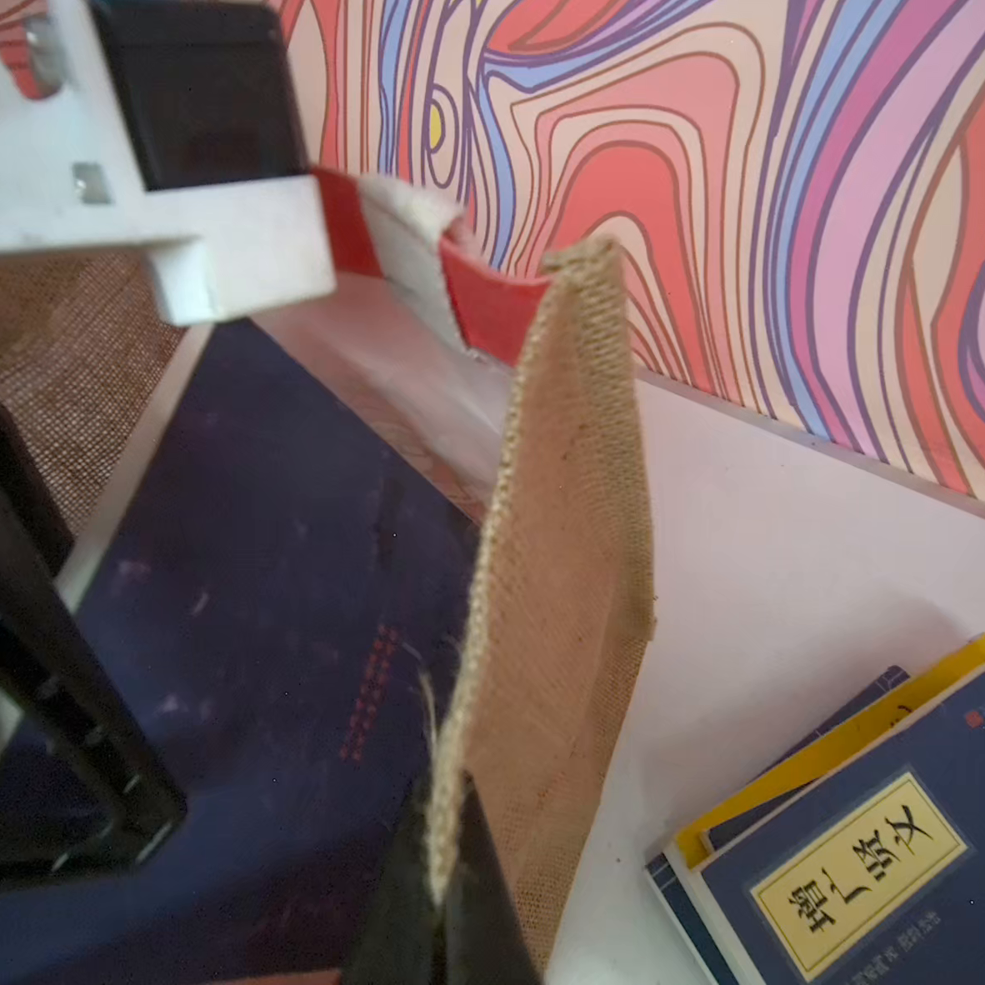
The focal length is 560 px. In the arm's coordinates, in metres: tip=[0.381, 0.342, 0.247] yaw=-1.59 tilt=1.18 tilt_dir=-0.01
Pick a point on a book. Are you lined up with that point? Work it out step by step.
Book: pixel (262, 591)
Where the gripper would land if it went straight down: (448, 803)
Gap right in the image ≈ -0.059 m
Gap up in the image ≈ 0.067 m
Image right, in the arm's axes = (cos(yaw), sin(yaw)) = (cos(-1.59), sin(-1.59)) = (-0.019, -1.000)
Image up, in the arm's axes = (-sin(yaw), cos(yaw)) = (1.000, -0.019)
Move = gap right × image right + gap up × image up = -0.059 × (-0.019, -1.000) + 0.067 × (1.000, -0.019) = (0.068, 0.058) m
New position = tip + move = (0.381, 0.342) + (0.068, 0.058) = (0.449, 0.400) m
Distance to move = √(0.068² + 0.058²) = 0.089 m
Lined up (within 0.02 m)? 0.089 ≥ 0.02, so no
